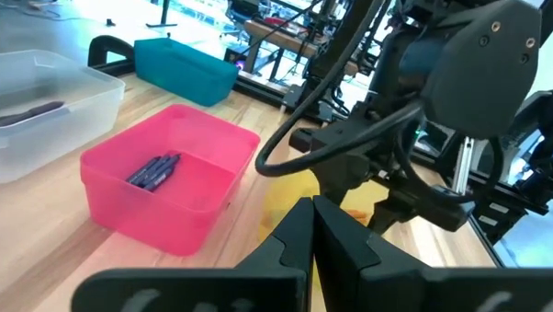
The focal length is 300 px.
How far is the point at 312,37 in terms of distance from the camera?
2.040m

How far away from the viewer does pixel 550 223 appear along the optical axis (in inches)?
88.92

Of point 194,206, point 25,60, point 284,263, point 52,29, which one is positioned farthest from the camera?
point 52,29

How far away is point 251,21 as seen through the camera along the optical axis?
1940 mm

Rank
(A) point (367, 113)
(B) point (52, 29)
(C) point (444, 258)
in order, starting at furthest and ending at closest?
(B) point (52, 29) > (C) point (444, 258) > (A) point (367, 113)

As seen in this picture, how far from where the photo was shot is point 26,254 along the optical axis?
0.784 ft

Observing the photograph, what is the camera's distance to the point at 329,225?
80 mm

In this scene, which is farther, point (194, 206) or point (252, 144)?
point (252, 144)

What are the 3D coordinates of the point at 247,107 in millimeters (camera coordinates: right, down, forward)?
(-64, -109, 668)

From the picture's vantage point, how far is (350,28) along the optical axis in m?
0.554

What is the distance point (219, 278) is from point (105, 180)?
0.256m

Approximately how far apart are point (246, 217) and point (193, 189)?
7.6 cm

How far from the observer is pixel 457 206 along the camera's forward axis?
23.2cm

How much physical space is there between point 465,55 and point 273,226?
26.8 centimetres

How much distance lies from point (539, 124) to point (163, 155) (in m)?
2.258

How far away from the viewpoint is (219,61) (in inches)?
26.32

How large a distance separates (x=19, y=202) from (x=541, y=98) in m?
2.358

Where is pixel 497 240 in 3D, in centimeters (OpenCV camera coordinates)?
(58.7, 22.5, 76.8)

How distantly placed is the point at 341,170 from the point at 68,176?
0.290 metres

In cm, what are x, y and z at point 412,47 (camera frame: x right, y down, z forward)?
(9.5, -7.6, 20.5)

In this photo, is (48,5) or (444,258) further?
(48,5)

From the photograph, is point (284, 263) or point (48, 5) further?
point (48, 5)

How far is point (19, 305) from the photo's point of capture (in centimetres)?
20.9
